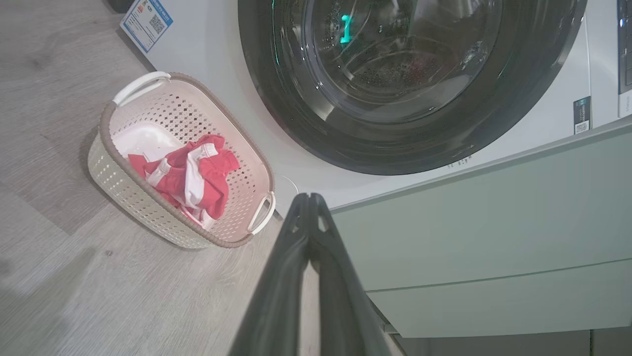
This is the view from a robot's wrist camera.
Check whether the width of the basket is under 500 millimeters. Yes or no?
Yes
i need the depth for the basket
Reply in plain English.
Depth: 445 millimeters.
